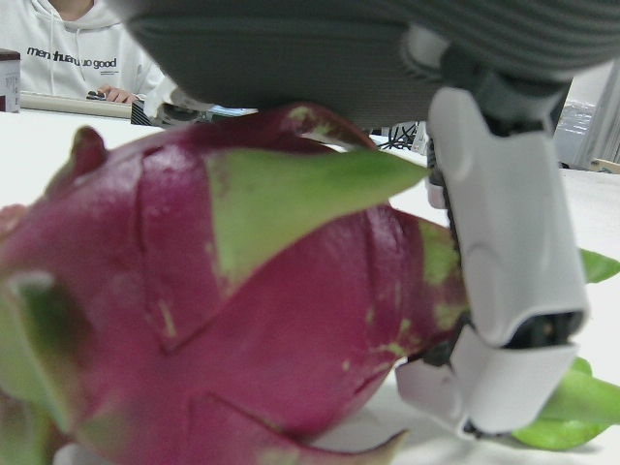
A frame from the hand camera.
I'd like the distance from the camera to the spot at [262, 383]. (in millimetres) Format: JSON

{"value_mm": 90}

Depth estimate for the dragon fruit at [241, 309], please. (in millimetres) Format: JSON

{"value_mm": 87}

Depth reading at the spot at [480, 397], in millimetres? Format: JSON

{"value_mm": 88}

